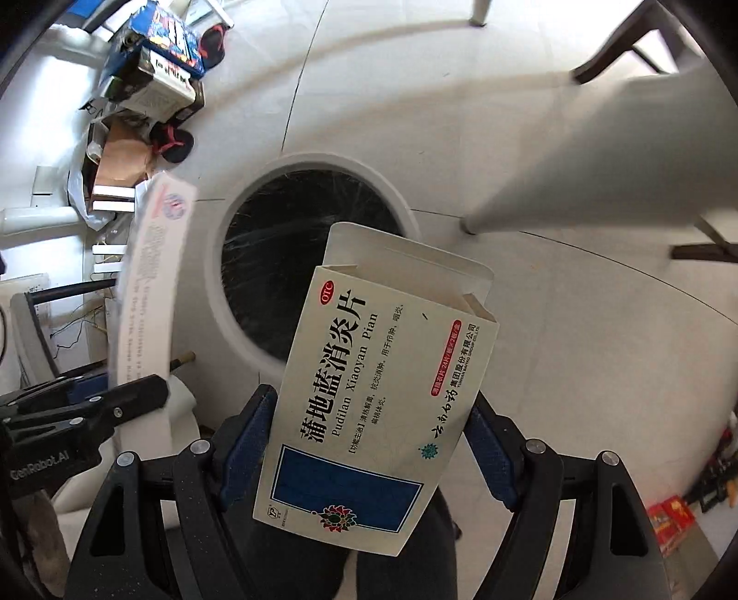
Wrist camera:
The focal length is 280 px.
Would the cream medicine carton located at <382, 393> be more than 2 inches from the camera in this shot? Return JSON. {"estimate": true}
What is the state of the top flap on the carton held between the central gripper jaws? The top flap of the carton is open.
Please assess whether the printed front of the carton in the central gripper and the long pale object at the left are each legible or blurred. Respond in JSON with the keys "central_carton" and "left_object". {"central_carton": "legible", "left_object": "blurred"}
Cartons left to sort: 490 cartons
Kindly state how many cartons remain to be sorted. 490 cartons
If I'm looking through this camera, how far away is the spot at <536, 188>? In inches, please. Return JSON. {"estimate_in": 6.7}
Find the distance between the spot at <544, 399> and the cream medicine carton located at <382, 393>. In inches, please. Return JSON. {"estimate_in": 24.0}
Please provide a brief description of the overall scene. A black gripper holds a printed medicine carton above a pale tiled floor, with a round bin lined in black behind it. A long pale object appears beside another black device at the left. Boxes and footwear rest near the upper left, and furniture legs are visible toward the upper right.
